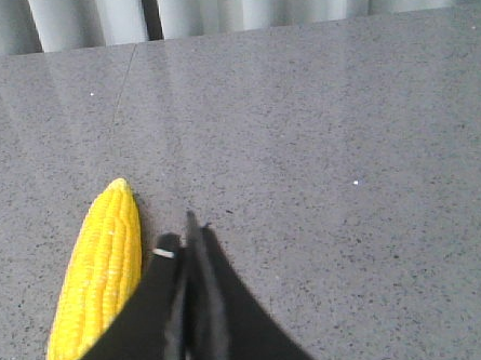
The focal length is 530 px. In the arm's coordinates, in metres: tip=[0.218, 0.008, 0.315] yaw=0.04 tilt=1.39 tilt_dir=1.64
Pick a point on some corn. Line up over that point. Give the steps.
Corn: at (99, 274)
Where the gripper would land: below the image
Gap right in the image ≈ -0.080 m
Gap up in the image ≈ 0.151 m
Image right, in the arm's axes = (cos(yaw), sin(yaw)) = (cos(0.04), sin(0.04)) = (0.999, 0.040)
Image up, in the arm's axes = (-sin(yaw), cos(yaw)) = (-0.040, 0.999)
Move = gap right × image right + gap up × image up = -0.080 × (0.999, 0.040) + 0.151 × (-0.040, 0.999) = (-0.086, 0.148) m
New position = tip + move = (0.218, 0.008) + (-0.086, 0.148) = (0.132, 0.156) m
Distance to move = √((-0.086)² + 0.148²) = 0.171 m
Lined up already (within 0.02 m)? 0.171 ≥ 0.02, so no
